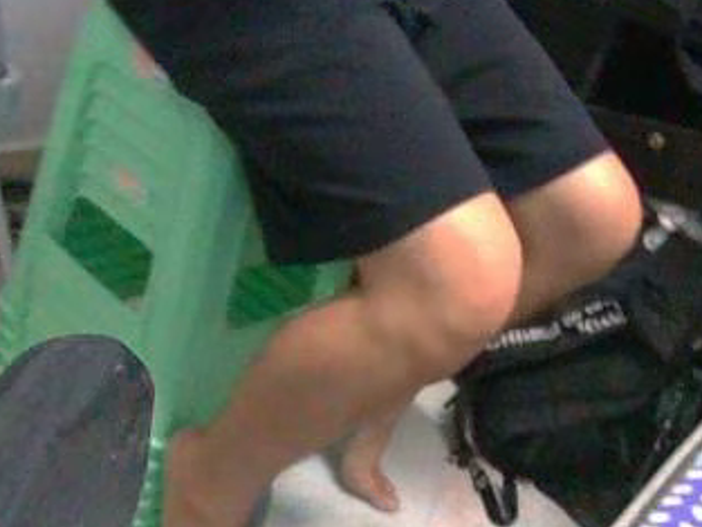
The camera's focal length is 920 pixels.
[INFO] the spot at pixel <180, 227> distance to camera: 957 mm.
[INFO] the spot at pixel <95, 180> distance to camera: 1037 mm.
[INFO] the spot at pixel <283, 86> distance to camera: 793 mm.
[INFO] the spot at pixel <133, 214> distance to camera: 1005 mm.
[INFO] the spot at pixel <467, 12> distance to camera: 959 mm.
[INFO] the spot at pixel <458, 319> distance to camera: 762 mm.
